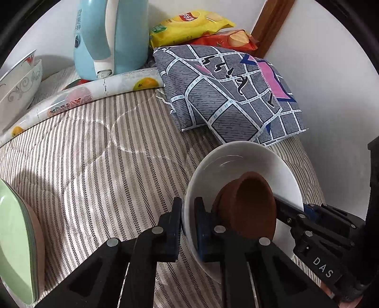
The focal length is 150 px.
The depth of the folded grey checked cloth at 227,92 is 14.5 cm.
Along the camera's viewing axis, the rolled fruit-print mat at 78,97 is 14.7 cm out.
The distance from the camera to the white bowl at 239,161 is 12.9 cm.
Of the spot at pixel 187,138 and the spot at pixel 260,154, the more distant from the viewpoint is the spot at pixel 187,138.
